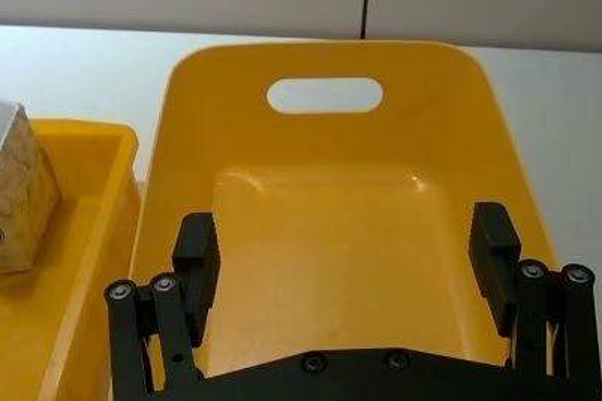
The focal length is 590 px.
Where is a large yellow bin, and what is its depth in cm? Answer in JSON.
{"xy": [343, 210], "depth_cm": 44.5}
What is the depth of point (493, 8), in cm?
56.0
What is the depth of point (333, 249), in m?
0.423
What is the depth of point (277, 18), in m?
0.579
